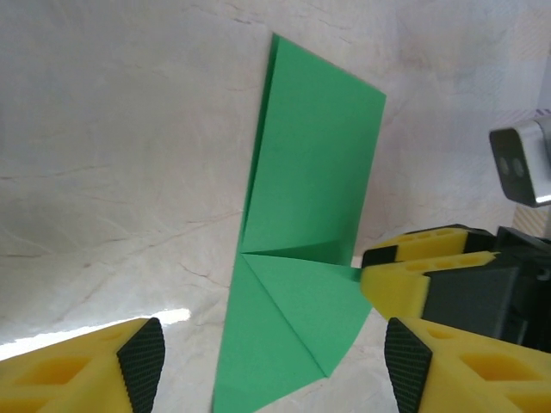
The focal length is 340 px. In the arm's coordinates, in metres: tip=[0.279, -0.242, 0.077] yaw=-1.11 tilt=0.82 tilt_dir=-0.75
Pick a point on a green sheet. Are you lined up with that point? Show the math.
Green sheet: pixel (297, 313)
Where the gripper would land if lowered vertically: (166, 276)
Gap right in the picture ≈ 0.078 m
Gap up in the picture ≈ -0.045 m
Picture right, in the arm's axes = (cos(yaw), sin(yaw)) = (cos(-1.11), sin(-1.11)) = (0.445, -0.896)
Picture up, in the arm's axes = (-sin(yaw), cos(yaw)) = (0.896, 0.445)
Move = gap right × picture right + gap up × picture up = 0.078 × (0.445, -0.896) + (-0.045) × (0.896, 0.445) = (-0.006, -0.090) m
Goal = tip + move = (0.279, -0.242) + (-0.006, -0.090) = (0.273, -0.332) m
Distance to move = √((-0.006)² + (-0.090)²) = 0.090 m
Lined up (within 0.02 m)? 0.090 ≥ 0.02, so no
